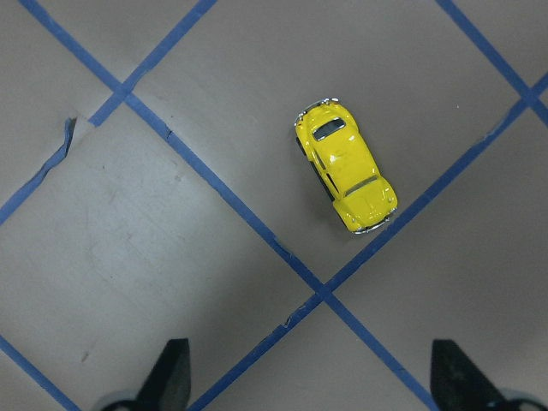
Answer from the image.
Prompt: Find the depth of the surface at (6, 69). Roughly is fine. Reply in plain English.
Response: As far as I can tell, the surface at (6, 69) is 13 inches from the camera.

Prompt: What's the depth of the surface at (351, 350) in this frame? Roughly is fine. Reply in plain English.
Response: The distance between the camera and the surface at (351, 350) comes out to 14 inches.

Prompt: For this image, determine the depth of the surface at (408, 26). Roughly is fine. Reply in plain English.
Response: The surface at (408, 26) lies at roughly 13 inches from the camera.

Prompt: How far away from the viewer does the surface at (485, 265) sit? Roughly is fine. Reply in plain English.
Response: The camera sees the surface at (485, 265) at a depth of 14 inches.

